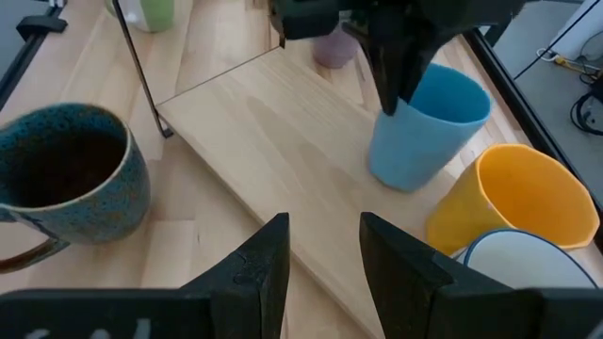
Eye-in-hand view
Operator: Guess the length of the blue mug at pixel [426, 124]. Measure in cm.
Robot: Tip to tip, the blue mug at pixel [426, 124] measures about 13 cm.
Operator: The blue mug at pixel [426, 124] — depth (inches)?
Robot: The blue mug at pixel [426, 124] is at a depth of 10 in.
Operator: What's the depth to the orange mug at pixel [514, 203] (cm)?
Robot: The orange mug at pixel [514, 203] lies at roughly 27 cm from the camera.
